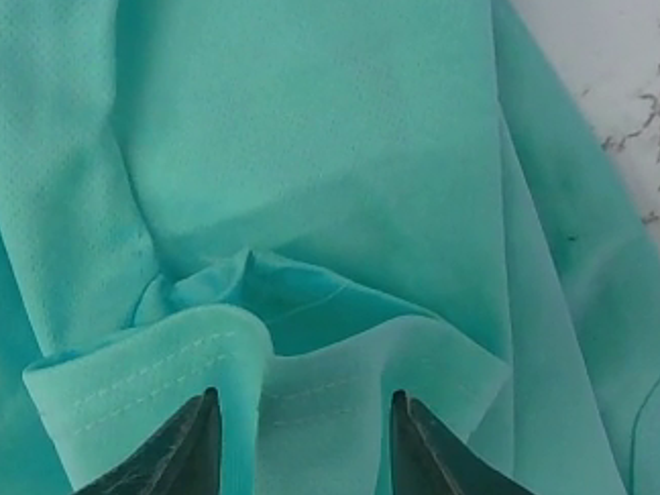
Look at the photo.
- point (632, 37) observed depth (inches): 8.3
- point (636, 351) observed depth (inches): 8.7
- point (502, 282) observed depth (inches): 7.8
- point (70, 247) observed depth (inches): 7.5
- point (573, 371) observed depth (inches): 8.4
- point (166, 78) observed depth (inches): 7.6
